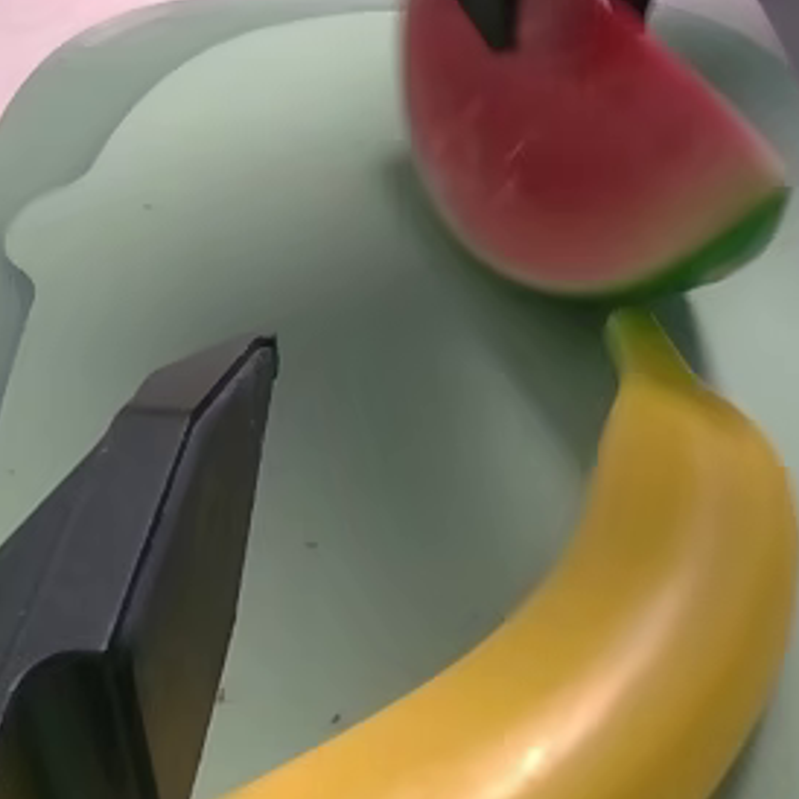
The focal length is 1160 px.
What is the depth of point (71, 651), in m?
0.078
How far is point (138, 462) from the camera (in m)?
0.095
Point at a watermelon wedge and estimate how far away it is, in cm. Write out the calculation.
Position in the image: (584, 164)
Endpoints: (461, 237), (648, 36)
Size in the image = √((648 − 461)² + (237 − 36)²) = 275 px
Physical size ≈ 5.9 cm
Depth = focal length × physical size / size in the image = 1160 × 5.9 / 275 = 24.9 cm
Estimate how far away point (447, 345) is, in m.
0.246
